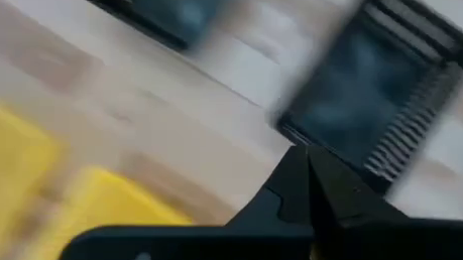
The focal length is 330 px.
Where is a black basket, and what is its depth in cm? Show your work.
Location: (363, 110)
Edges: (326, 52), (433, 123)
Apparent size = sqrt((433 - 326)^2 + (123 - 52)^2) = 128 px
Actual size ≈ 11.9 cm
Depth = focal length * actual size / apparent size = 330 * 11.9 / 128 = 30.7 cm
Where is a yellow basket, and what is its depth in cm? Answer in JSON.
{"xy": [0, 153], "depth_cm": 30.7}
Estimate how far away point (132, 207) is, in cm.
26.7
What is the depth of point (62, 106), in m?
0.32
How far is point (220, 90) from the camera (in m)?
0.32
